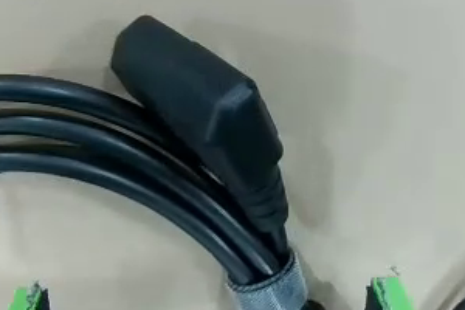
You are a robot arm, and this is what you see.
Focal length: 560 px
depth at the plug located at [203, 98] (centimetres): 11
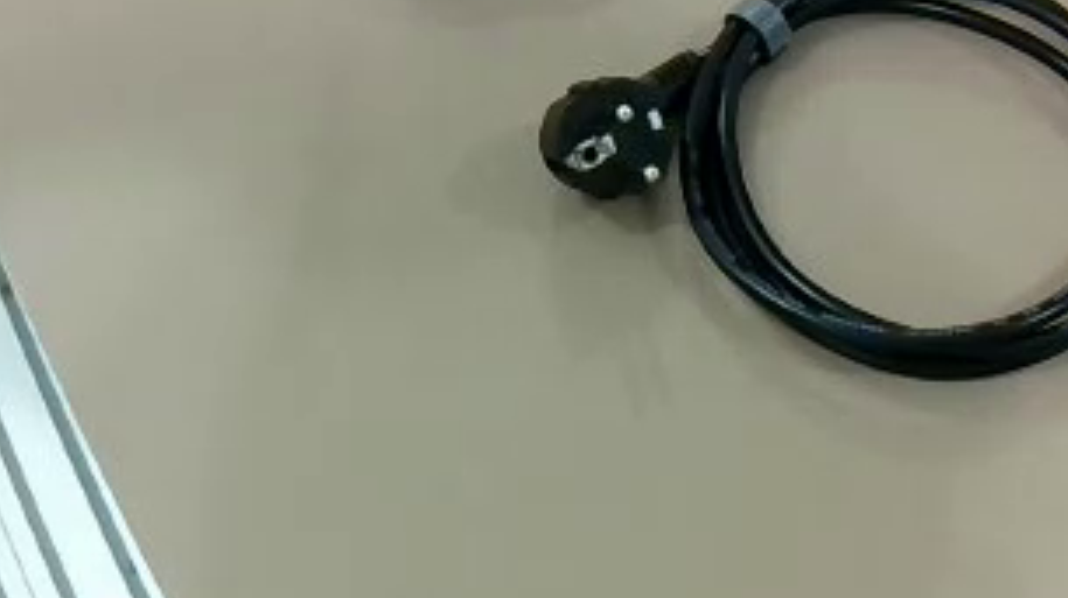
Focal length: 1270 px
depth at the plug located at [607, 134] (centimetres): 37
